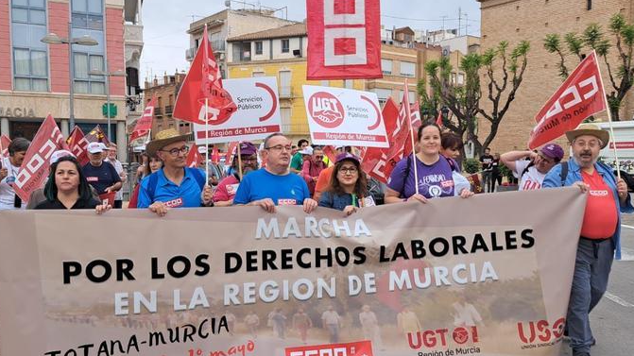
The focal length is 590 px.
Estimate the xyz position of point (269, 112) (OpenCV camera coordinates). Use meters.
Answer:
(-0.53, -0.73, 6.64)

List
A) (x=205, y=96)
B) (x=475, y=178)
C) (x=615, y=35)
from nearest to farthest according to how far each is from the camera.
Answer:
(x=205, y=96) → (x=475, y=178) → (x=615, y=35)

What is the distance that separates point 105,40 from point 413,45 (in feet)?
139

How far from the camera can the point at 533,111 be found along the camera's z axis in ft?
134

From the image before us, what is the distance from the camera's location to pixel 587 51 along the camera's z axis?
36.0 meters

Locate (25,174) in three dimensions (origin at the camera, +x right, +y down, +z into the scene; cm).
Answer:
(-317, -4, 631)

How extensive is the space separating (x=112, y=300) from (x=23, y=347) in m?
0.60

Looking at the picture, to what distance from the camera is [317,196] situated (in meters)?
5.27

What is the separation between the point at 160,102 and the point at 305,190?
74012mm

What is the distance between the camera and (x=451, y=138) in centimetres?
592

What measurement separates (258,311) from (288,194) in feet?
3.47

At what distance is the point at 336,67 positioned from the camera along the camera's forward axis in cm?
626

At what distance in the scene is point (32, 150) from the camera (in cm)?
644

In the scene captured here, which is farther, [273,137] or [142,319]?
[273,137]

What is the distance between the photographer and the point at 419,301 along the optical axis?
4.40 metres

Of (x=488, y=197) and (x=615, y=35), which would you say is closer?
(x=488, y=197)

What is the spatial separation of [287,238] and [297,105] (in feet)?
182

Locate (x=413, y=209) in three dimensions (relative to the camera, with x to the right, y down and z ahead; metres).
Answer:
(0.73, 0.24, 4.52)

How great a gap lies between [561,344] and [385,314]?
1751 millimetres

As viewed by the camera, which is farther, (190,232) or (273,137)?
(273,137)

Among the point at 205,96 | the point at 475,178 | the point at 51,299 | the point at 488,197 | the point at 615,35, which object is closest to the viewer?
the point at 51,299

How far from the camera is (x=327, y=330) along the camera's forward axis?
4192mm

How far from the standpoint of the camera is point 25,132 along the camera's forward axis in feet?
99.7
